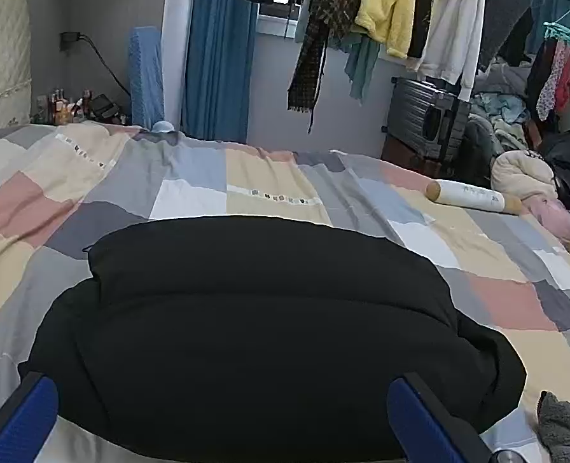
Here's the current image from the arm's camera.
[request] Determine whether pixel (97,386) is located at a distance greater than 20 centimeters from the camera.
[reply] Yes
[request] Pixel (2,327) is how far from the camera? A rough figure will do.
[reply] Somewhere near 40 centimeters.
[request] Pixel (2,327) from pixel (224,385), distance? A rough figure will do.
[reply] I'd say 33 centimeters.
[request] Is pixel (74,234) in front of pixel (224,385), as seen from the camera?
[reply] No
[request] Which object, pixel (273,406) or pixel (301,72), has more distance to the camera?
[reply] Pixel (301,72) is deeper.
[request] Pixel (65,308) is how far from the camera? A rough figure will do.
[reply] It's 33 centimeters away.
